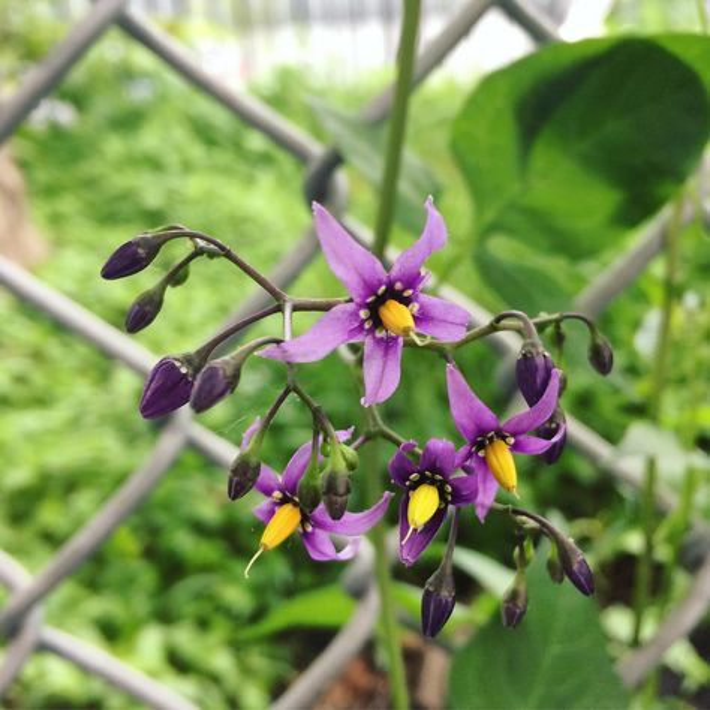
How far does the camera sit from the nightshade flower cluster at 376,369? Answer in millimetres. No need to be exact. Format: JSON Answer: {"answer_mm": 136}
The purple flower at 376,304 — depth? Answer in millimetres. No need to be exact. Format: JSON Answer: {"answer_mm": 136}
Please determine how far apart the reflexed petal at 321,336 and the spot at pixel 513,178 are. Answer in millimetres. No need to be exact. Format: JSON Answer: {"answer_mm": 85}
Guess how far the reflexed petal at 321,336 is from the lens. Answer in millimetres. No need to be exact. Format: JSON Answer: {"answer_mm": 132}
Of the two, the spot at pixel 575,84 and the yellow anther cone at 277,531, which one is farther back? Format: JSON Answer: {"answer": "spot at pixel 575,84"}
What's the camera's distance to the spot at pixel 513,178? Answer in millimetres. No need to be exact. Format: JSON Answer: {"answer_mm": 211}
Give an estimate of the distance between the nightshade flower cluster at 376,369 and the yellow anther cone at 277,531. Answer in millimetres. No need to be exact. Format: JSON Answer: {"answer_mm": 18}
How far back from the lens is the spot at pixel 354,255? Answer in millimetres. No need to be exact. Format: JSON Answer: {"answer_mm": 135}
